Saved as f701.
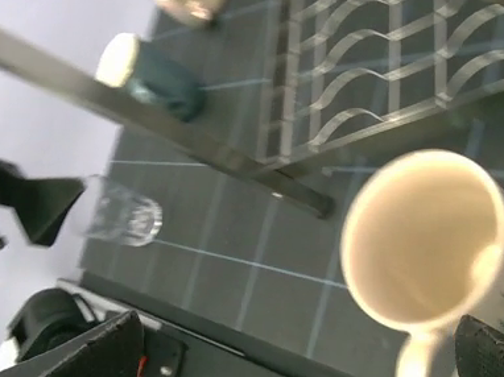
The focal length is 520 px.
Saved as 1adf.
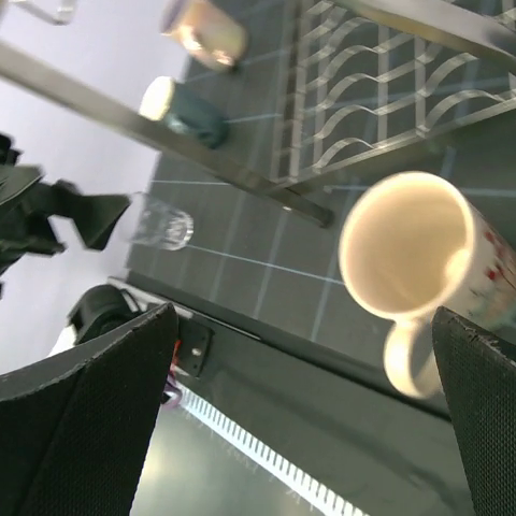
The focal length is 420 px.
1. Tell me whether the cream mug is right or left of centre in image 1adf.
Right.
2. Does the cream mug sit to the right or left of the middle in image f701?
Right.
